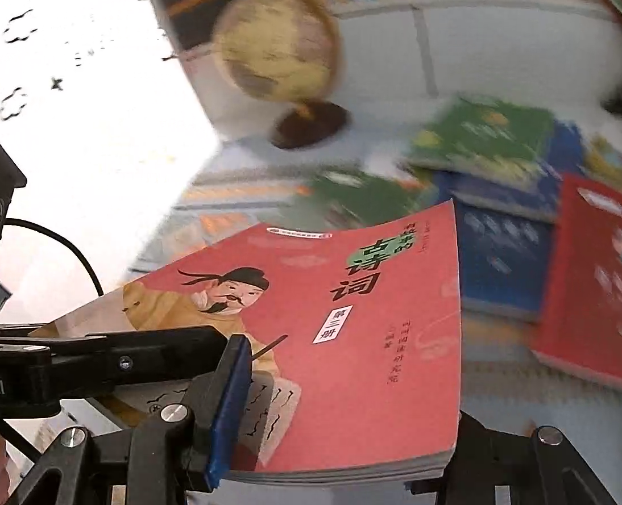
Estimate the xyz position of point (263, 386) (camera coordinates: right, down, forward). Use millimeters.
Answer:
(-15, 41, 102)

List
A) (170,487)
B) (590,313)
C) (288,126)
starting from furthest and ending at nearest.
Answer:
(288,126), (590,313), (170,487)

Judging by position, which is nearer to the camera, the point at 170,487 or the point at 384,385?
the point at 170,487

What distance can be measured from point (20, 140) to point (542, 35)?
1839mm

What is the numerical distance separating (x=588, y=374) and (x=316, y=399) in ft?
0.835

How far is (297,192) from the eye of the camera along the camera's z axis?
46.0cm

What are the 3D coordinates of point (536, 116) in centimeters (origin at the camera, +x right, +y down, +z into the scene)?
(32.8, -20.0, 40.6)

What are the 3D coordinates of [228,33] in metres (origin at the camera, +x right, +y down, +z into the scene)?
(-0.111, -0.302, 0.404)

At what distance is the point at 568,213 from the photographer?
0.281 meters

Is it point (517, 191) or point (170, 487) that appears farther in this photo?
point (517, 191)

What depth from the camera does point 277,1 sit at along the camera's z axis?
0.375 metres

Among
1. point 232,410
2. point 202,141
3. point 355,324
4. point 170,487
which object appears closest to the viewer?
point 170,487

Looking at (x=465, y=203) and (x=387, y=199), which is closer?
(x=465, y=203)

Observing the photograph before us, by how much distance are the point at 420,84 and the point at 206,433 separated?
0.628 m

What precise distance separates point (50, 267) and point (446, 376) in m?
0.761

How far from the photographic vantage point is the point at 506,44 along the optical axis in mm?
429

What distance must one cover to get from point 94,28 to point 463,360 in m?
2.116

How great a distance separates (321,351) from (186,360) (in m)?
0.049

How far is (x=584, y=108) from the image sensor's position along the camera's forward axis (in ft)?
1.389

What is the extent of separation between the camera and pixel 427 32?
47.1cm

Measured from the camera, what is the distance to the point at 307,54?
1.352ft

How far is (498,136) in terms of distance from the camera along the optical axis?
15.38 inches

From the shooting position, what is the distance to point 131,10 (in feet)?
4.911
